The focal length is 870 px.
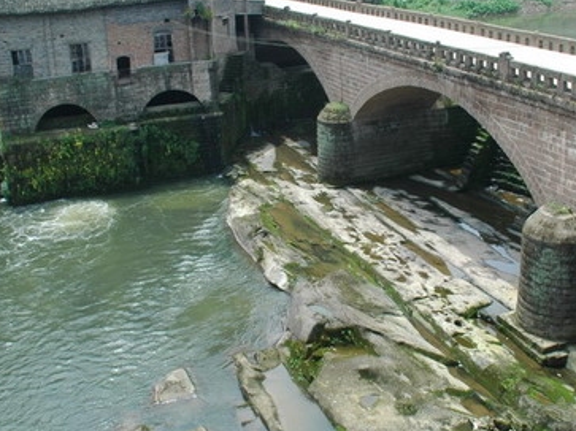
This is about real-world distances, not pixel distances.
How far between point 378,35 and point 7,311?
774 inches

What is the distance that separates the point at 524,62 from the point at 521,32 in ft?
24.5

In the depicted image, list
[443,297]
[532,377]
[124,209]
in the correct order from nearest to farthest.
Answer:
[532,377] → [443,297] → [124,209]

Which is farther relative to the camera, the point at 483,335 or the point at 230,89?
the point at 230,89

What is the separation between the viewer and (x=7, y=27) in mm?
42637

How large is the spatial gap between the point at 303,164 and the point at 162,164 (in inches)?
310

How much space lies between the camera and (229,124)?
159 ft

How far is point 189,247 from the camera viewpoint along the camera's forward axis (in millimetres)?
35927

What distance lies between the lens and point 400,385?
2314 cm

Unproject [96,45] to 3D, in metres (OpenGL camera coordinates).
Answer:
(-9.89, 8.79, -44.68)

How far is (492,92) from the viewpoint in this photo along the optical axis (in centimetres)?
3007

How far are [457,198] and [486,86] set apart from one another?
35.5 ft

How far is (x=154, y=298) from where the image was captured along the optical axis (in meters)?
31.3

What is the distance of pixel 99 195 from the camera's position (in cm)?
4324

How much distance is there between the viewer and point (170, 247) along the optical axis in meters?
36.1

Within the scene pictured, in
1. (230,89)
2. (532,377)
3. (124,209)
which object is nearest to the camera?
(532,377)

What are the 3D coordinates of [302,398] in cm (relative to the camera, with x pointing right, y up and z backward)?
(40, -505, -2383)

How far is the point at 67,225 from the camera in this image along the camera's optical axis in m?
39.4

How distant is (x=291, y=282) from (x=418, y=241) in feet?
23.5

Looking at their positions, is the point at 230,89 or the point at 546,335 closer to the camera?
the point at 546,335

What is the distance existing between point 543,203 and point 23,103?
26849mm

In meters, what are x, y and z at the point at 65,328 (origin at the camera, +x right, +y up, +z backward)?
(-7.54, -3.85, -29.48)
